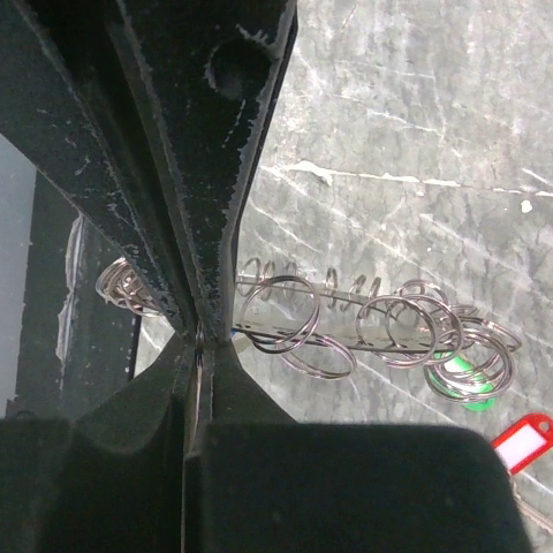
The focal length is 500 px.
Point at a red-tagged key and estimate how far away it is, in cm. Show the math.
Location: (530, 438)
Edges: (515, 424), (538, 455)
Size in pixels = √((538 - 515)² + (455 - 424)²) = 39 px
Actual size ≈ 2.2 cm
Distance from the camera = focal length · actual size / size in pixels = 500 · 2.2 / 39 = 28.2 cm
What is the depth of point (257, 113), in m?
0.065
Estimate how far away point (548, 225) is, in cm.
30.0
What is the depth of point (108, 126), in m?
0.068
